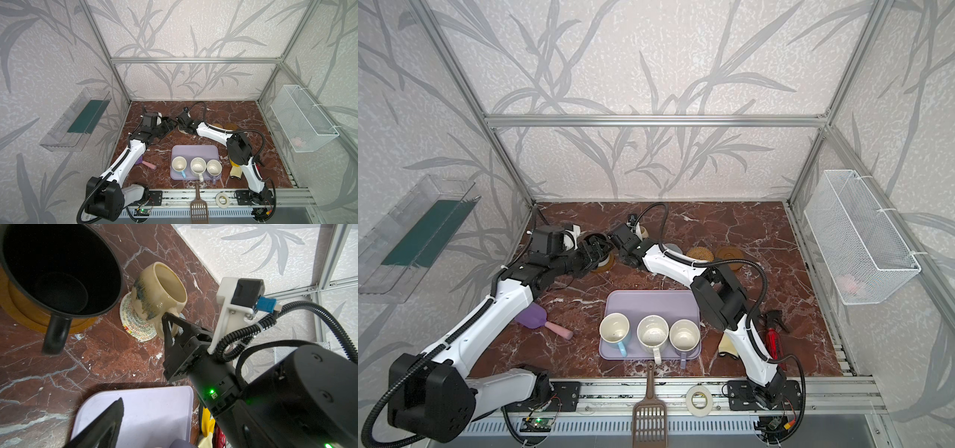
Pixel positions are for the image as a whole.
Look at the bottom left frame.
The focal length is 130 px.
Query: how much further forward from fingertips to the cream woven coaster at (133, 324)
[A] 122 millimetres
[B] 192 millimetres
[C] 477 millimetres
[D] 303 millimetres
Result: B
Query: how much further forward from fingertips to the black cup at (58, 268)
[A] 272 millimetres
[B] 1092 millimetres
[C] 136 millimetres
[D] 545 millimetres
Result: C
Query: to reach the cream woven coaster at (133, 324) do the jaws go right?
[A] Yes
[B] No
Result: B
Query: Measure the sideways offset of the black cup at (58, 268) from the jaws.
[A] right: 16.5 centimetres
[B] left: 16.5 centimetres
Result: B
